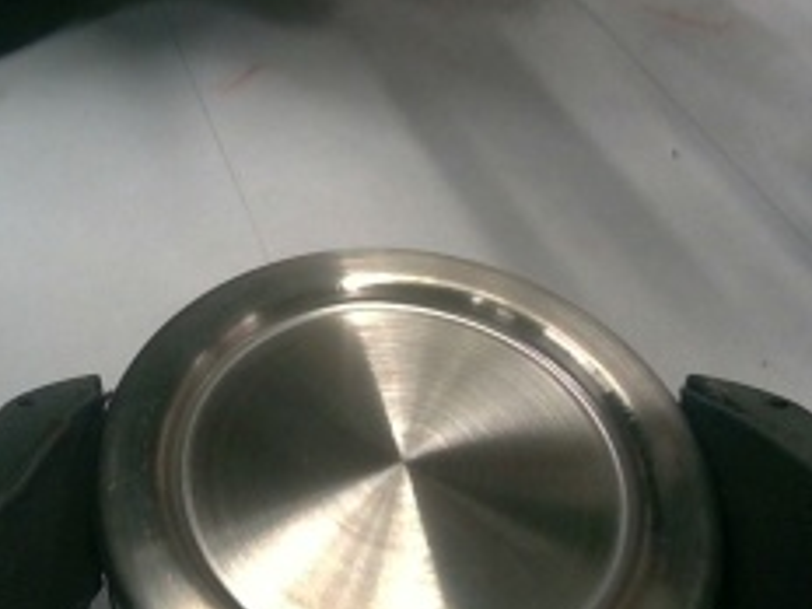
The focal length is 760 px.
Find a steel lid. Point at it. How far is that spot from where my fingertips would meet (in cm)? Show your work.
Where the fingertips would meet: at (380, 421), depth ~ 11.2 cm
Steel lid: at (407, 516), depth ~ 7.7 cm
Forward = object depth - fingertip depth = 7.7 - 11.2 = -3.5 cm
Right of the fingertips ~ 0.0 cm
Down from the fingertips ~ 0.8 cm
Total distance = sqrt(forward**2 + right**2 + down**2) = sqrt((-3.5)**2 + 0.0**2 + 0.8**2) = 3.6 cm
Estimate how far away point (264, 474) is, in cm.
8.0
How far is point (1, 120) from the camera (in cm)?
16.1
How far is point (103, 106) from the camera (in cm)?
16.2
